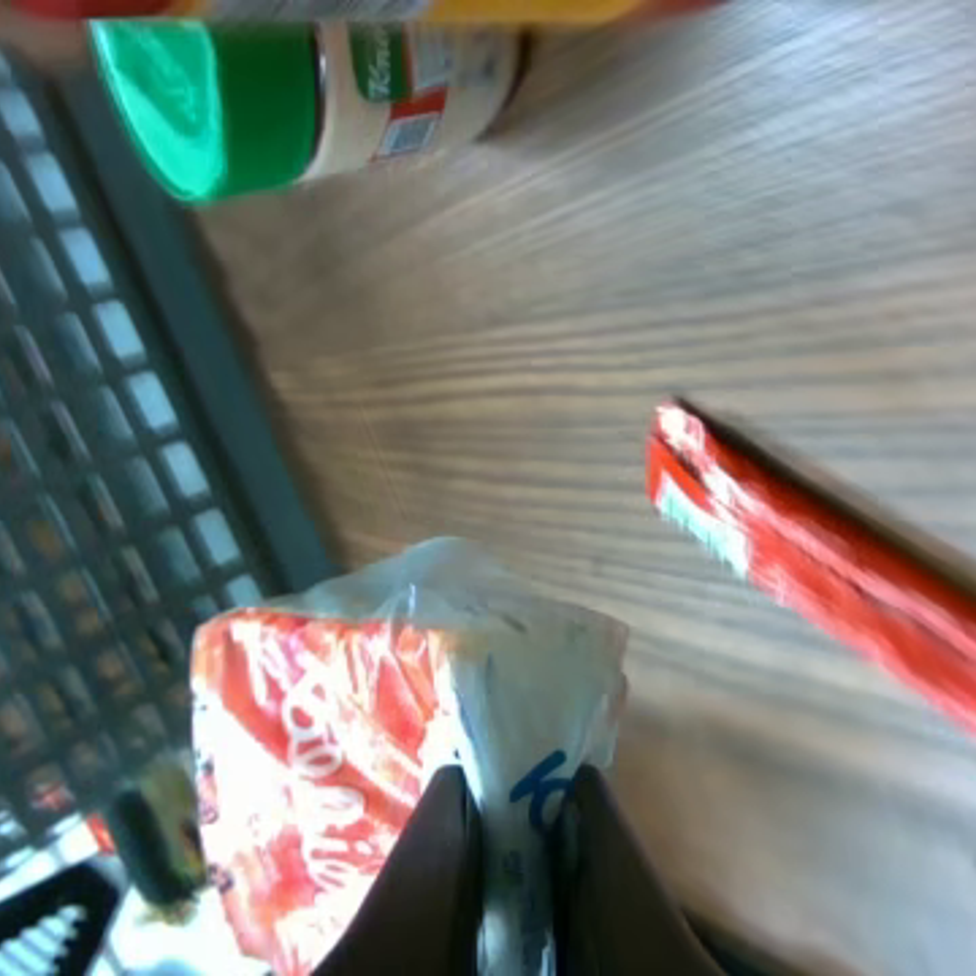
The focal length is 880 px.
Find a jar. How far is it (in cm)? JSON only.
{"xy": [264, 107], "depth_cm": 18.2}
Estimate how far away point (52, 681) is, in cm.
37.4
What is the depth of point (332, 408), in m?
0.39
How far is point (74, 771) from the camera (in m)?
0.38
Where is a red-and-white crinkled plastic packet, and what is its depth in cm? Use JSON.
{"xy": [408, 673], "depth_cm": 9.4}
